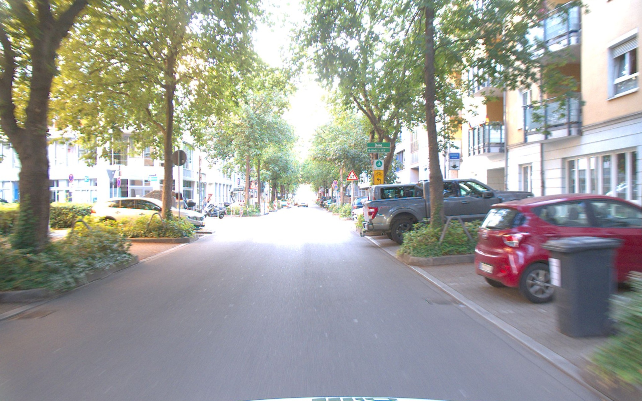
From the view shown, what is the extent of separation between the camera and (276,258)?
13.5 metres

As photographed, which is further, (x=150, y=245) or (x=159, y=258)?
(x=150, y=245)

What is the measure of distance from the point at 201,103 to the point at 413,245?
1340cm

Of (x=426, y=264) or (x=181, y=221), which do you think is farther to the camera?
(x=181, y=221)

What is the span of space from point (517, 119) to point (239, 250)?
45.0 feet

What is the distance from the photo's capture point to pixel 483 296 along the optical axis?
838 centimetres

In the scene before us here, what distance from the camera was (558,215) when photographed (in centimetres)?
926

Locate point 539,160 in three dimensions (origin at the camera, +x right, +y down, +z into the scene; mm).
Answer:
(8315, -1354, 21082)

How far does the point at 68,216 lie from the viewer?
1044 inches

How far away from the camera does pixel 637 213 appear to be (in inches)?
321

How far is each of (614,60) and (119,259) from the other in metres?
14.8

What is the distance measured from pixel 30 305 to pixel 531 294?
24.8 ft

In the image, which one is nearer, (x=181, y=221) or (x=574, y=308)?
(x=574, y=308)

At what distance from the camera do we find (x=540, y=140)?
781 inches

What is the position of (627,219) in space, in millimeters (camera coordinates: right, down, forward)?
(4573, 316, 8199)

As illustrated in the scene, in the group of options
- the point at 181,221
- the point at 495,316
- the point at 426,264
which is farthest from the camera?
the point at 181,221

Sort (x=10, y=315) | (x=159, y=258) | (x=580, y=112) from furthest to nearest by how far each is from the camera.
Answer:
(x=580, y=112) > (x=159, y=258) > (x=10, y=315)

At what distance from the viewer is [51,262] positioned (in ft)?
30.9

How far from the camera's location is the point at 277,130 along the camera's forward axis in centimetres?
4722

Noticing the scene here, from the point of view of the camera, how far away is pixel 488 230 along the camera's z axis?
8.74 meters

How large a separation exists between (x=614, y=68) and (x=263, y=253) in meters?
11.6

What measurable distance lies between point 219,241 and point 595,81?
1356 cm

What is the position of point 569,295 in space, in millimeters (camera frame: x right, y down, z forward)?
(2721, 1044, 6040)
